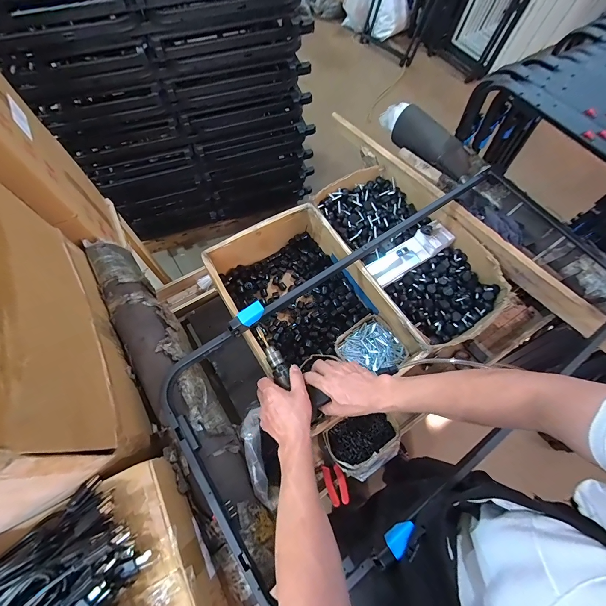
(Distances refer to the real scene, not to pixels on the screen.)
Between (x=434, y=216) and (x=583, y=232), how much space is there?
36.3 centimetres

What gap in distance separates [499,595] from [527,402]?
216 millimetres

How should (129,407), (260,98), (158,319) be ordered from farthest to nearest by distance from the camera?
(260,98) > (158,319) > (129,407)

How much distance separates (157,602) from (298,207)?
838 mm

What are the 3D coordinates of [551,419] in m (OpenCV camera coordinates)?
(0.320, 0.149, 0.383)

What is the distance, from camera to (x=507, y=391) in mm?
409

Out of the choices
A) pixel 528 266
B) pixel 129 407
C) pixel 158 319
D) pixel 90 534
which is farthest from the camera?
pixel 528 266

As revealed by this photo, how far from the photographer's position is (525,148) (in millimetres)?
1328

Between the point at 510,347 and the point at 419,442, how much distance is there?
22.74 inches

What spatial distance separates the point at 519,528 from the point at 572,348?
1.11 metres

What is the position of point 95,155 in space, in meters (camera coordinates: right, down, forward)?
(-0.905, -0.644, 1.302)

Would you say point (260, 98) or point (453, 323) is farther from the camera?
point (260, 98)

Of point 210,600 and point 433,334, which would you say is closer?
point 210,600

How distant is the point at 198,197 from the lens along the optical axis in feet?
5.43

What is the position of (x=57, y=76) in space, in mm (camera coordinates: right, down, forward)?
(-824, -760, 1003)

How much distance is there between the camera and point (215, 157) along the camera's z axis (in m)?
1.41

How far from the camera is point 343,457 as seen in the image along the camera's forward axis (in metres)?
0.71

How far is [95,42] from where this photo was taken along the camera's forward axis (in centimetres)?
93.7

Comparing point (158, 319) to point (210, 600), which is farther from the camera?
point (158, 319)

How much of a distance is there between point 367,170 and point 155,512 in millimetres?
1007

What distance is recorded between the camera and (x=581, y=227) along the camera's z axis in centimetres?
77.0

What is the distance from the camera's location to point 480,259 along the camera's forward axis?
0.85 meters

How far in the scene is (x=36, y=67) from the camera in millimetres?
963
